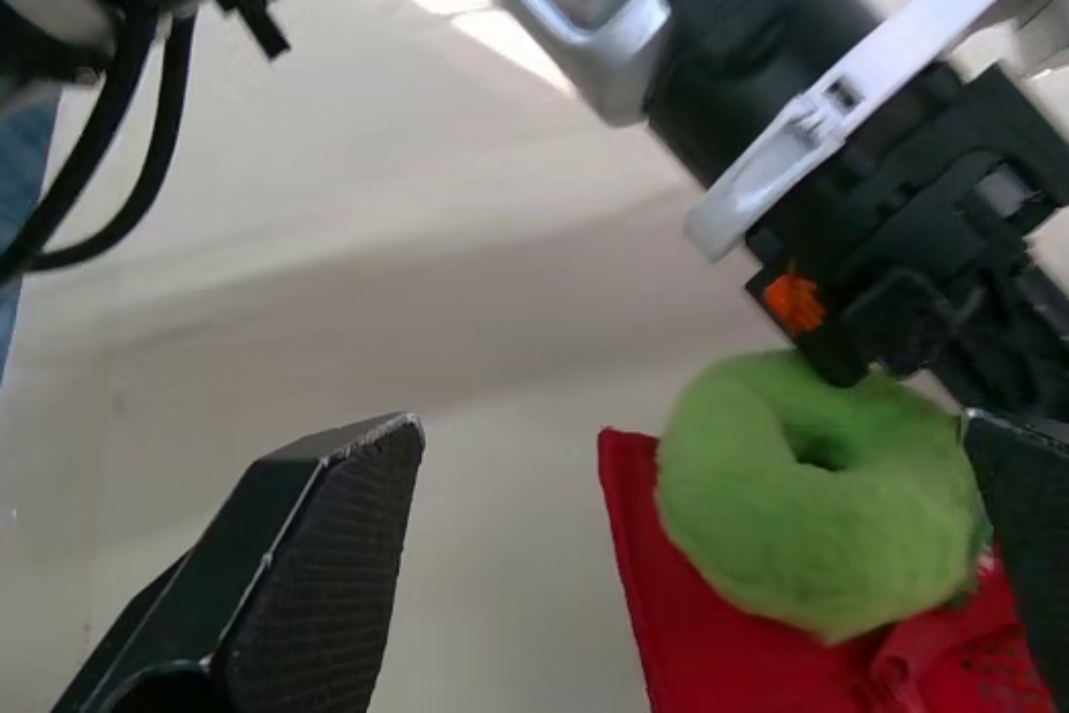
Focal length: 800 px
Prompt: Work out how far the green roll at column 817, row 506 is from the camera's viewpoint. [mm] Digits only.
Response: 118

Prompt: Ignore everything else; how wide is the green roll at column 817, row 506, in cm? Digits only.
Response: 5.3

